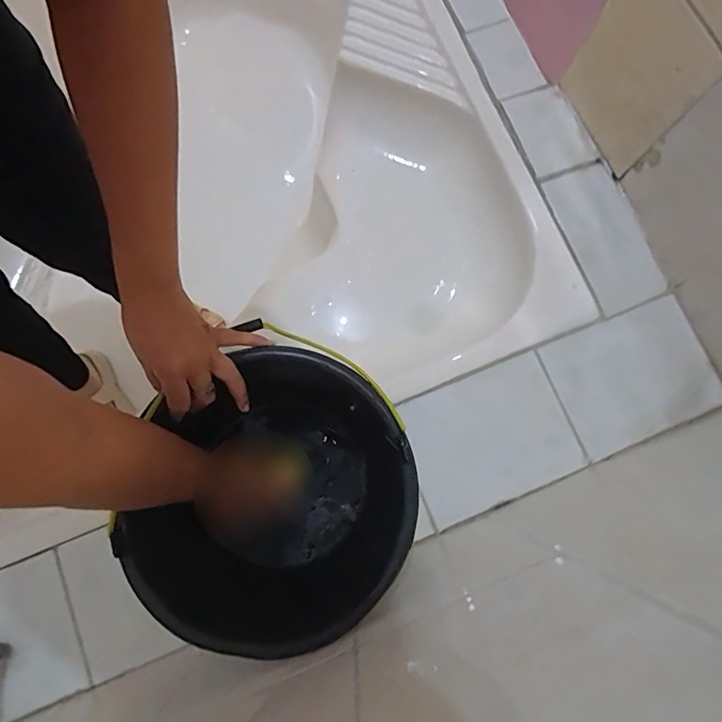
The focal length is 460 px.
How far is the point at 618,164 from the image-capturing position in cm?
82.7

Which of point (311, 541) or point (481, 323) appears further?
point (481, 323)

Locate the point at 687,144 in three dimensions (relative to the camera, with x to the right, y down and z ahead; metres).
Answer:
(0.462, -0.306, 0.644)

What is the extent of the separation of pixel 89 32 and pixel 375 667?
1.678ft

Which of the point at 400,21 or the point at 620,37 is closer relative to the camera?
the point at 620,37

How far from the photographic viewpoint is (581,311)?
72.2 cm

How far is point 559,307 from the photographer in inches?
29.04

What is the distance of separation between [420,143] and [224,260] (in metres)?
0.455

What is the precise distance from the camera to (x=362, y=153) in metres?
0.871

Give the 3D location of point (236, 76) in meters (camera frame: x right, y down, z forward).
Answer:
(-0.347, -0.790, 1.264)

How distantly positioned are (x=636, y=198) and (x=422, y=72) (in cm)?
42.6

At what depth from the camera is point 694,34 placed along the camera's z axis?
0.565 m

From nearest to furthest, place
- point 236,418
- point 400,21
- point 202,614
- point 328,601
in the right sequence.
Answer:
point 202,614 < point 328,601 < point 236,418 < point 400,21

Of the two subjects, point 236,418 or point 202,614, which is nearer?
point 202,614

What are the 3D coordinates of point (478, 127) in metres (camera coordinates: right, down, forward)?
(0.203, -0.406, 0.790)

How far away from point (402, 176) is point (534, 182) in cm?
23.9

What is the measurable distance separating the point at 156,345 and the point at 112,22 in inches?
9.44

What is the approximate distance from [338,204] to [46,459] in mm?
726

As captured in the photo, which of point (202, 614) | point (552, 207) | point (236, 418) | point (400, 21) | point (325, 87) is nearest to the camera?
point (202, 614)

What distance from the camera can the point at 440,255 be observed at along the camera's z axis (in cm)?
84.2

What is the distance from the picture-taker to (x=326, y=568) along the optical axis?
0.575 m

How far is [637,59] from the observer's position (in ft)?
2.216

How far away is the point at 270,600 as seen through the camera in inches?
21.69
